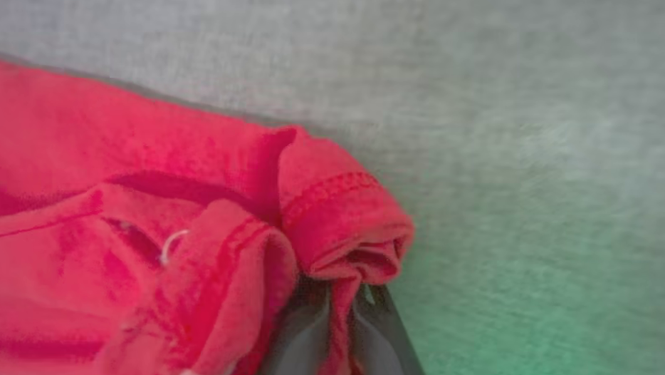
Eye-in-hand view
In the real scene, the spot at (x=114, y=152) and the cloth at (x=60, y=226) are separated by 3.5 centimetres, point to point.
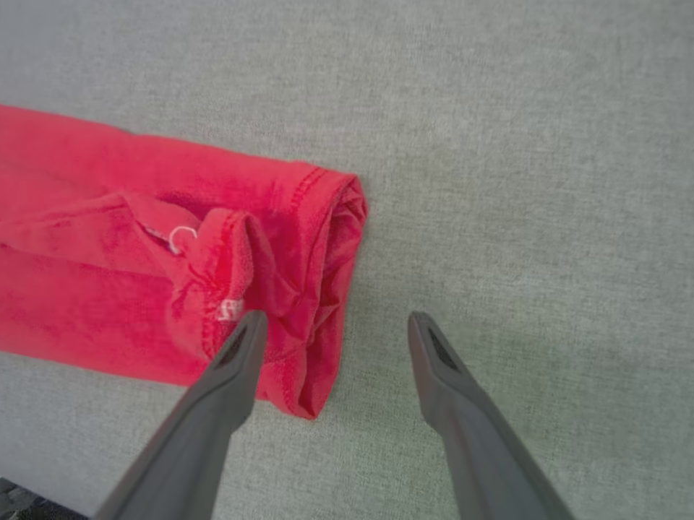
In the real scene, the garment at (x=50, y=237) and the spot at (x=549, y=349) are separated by 23.3 centimetres, point to point.
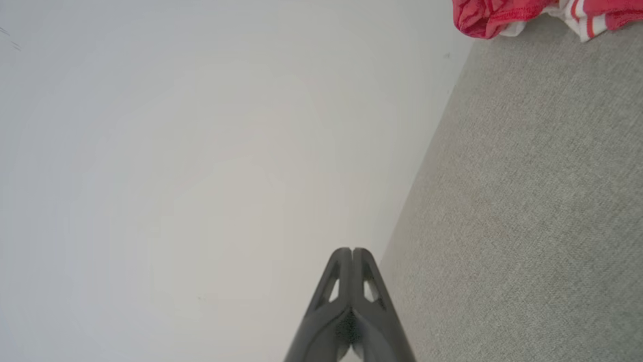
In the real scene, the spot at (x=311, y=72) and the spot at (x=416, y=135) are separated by 21.9 centimetres, point to point.
